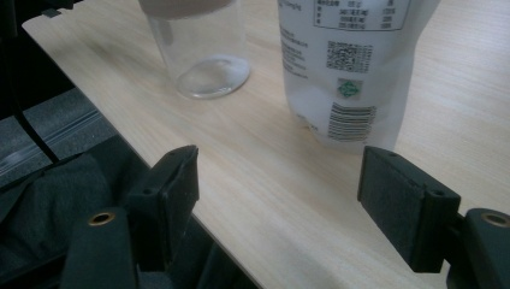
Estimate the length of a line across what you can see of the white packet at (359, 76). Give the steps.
Actual size ≈ 7.2 cm
Endpoints: (284, 76), (410, 76)
Size in pixels = 410 − 284 = 126 px
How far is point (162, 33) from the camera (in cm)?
20.3
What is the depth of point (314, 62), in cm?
14.3
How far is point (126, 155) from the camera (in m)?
0.366
